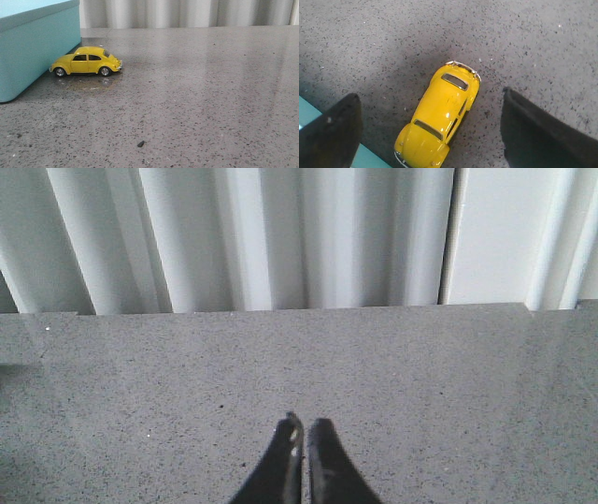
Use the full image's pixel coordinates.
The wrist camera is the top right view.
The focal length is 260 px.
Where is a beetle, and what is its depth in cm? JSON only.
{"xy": [439, 118], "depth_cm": 22.8}
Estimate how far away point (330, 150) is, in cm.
9.0
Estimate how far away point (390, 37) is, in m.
0.299
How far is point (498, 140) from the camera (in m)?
0.252
